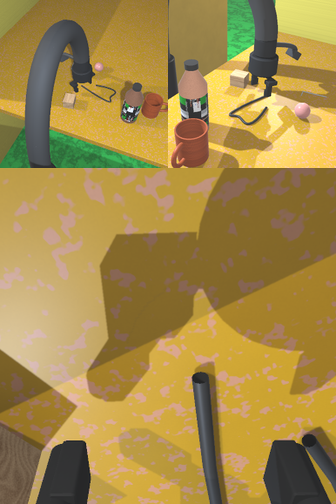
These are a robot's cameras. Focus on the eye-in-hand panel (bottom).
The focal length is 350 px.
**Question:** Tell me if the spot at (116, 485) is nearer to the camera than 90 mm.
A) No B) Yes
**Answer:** A) No

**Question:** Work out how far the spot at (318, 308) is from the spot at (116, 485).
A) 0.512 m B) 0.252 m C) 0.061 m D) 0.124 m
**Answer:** D) 0.124 m

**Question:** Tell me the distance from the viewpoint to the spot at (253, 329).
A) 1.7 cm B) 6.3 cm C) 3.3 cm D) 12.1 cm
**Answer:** D) 12.1 cm

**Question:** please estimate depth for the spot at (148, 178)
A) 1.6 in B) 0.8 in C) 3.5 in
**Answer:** C) 3.5 in

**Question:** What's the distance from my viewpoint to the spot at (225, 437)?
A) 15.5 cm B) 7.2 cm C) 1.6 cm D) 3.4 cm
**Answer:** A) 15.5 cm

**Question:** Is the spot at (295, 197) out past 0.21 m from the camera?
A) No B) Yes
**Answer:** A) No

